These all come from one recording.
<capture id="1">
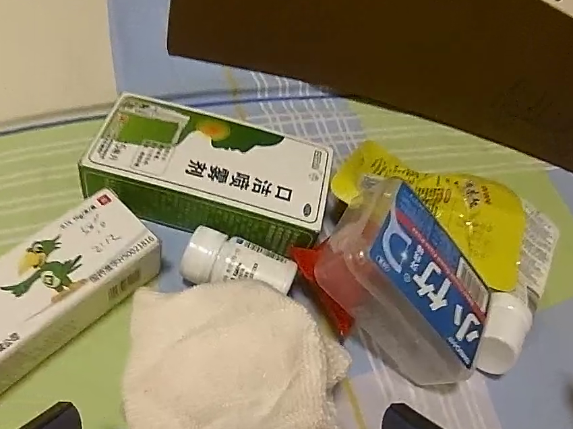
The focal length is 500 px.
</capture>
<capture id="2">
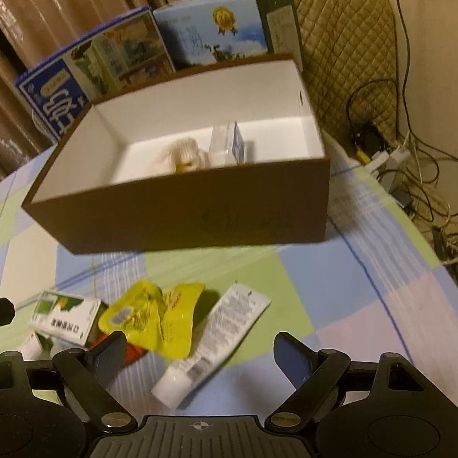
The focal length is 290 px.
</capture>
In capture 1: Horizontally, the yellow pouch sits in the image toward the right.
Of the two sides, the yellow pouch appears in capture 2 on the left.
